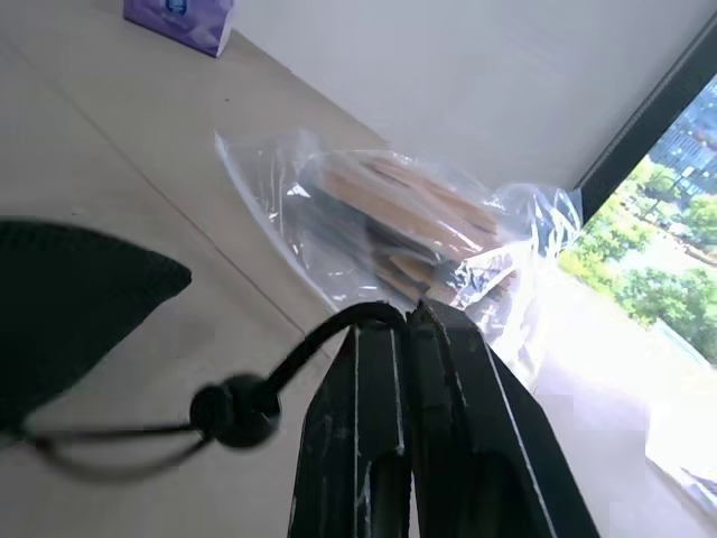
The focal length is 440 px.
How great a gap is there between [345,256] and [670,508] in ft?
0.896

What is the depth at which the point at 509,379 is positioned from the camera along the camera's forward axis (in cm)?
6.9

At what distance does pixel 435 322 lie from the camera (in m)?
0.079

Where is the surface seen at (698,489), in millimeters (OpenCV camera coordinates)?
(248, 158, 314)

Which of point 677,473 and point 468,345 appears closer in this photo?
point 468,345

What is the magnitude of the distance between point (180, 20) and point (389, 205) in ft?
1.179

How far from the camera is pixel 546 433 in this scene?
62 millimetres

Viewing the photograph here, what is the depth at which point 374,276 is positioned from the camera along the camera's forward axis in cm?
31.4

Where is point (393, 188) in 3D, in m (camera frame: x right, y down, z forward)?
(0.035, -0.068, 0.376)

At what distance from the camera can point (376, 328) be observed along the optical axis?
0.080m

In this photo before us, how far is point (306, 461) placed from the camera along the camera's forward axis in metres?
0.061

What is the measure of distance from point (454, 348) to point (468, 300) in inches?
10.32

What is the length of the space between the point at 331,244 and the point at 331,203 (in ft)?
0.123

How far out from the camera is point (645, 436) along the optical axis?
1.130 feet

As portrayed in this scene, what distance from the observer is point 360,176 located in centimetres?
36.7

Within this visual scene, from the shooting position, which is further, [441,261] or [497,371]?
[441,261]

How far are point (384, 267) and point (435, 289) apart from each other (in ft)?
0.131

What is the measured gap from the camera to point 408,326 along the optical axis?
0.079m

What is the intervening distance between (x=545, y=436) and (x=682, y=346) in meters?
0.519

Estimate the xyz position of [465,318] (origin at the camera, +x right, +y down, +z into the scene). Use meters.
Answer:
(0.021, 0.009, 0.083)
